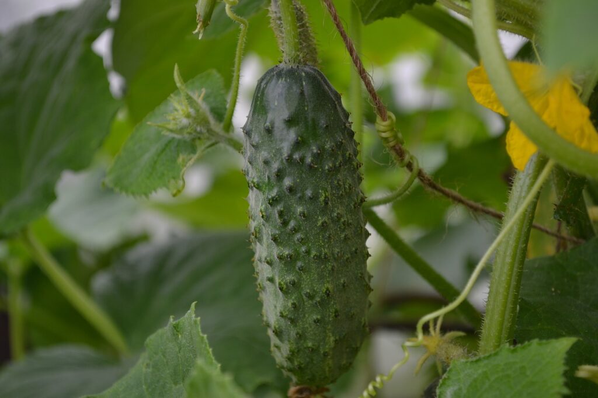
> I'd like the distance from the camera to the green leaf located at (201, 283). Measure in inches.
21.5
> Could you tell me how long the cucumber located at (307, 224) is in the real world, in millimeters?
98
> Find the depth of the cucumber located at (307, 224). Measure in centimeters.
30.2
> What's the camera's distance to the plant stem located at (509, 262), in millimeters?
308
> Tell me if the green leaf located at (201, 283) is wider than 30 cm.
No
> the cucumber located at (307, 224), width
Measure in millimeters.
35
